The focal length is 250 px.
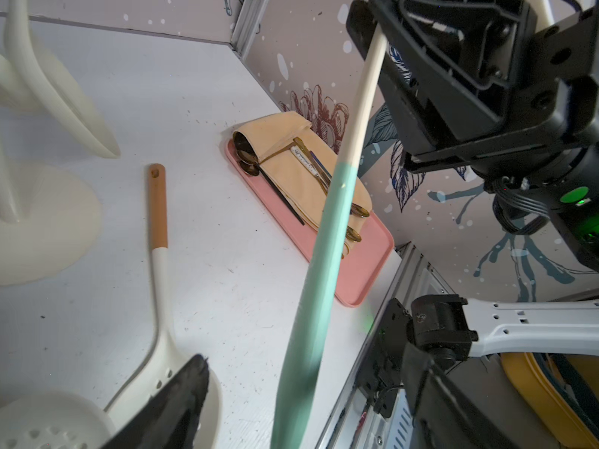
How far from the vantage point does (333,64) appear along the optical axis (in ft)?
2.054

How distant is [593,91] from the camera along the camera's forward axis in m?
0.098

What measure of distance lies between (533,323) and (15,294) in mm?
563

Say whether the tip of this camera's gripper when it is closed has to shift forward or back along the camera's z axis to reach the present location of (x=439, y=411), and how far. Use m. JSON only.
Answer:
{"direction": "back", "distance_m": 0.024}

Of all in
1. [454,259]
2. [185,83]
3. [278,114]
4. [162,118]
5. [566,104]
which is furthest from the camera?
[454,259]

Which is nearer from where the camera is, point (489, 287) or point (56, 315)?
point (56, 315)

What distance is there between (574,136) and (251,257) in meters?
0.361

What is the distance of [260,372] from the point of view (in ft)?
1.062

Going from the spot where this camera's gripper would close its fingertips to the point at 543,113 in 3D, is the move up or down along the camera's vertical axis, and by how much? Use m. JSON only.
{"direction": "up", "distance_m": 0.091}

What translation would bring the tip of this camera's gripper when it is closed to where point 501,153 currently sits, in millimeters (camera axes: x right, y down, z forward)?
(99, -82, 27)

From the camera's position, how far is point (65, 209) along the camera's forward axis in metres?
0.293

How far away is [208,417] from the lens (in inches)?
9.80

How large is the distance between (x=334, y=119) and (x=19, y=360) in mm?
681

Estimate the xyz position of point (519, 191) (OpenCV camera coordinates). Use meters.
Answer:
(0.139, -0.020, 0.155)

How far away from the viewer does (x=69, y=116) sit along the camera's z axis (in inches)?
7.28

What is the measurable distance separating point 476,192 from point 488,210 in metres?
0.047

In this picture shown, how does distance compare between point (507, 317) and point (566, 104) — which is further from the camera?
point (507, 317)

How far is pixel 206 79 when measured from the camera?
0.560 metres

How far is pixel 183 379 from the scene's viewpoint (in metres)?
0.080

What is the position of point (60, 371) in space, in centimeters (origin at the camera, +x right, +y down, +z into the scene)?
(-21.3, 12.3, 23.4)

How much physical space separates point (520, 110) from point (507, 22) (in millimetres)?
42

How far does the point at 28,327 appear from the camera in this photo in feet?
0.776

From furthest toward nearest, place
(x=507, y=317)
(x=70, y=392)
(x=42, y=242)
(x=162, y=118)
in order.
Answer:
(x=162, y=118) > (x=507, y=317) > (x=42, y=242) > (x=70, y=392)

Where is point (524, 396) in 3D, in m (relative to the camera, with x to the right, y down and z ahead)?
(0.523, 0.374, 0.578)

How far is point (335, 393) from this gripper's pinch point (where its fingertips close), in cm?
32.4

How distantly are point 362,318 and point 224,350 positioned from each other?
0.251 meters

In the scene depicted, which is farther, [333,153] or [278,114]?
[333,153]
